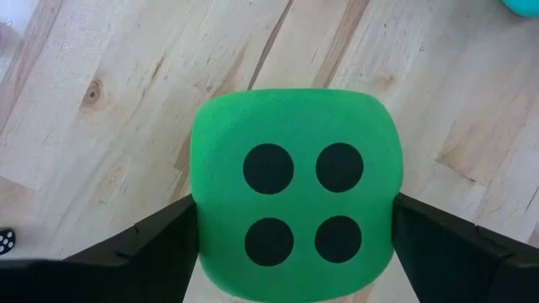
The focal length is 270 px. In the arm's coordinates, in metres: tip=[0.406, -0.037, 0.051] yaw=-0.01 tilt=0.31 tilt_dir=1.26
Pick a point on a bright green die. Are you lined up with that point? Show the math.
Bright green die: pixel (294, 209)
Going straight down, the gripper lands at: (297, 201)
Offset right in the image ≈ -0.004 m
Offset up in the image ≈ 0.001 m
Image right, in the arm's axes = (cos(yaw), sin(yaw)) = (cos(-0.01), sin(-0.01)) = (1.000, -0.010)
Image up, in the arm's axes = (-sin(yaw), cos(yaw)) = (0.010, 1.000)
Move = offset right × image right + offset up × image up = -0.004 × (1.000, -0.010) + 0.001 × (0.010, 1.000) = (-0.004, 0.001) m
Target = tip + move = (0.406, -0.037) + (-0.004, 0.001) = (0.402, -0.036) m
Distance to move = √((-0.004)² + 0.001²) = 0.004 m
Lined up (within 0.02 m)? 0.004 < 0.02, so yes
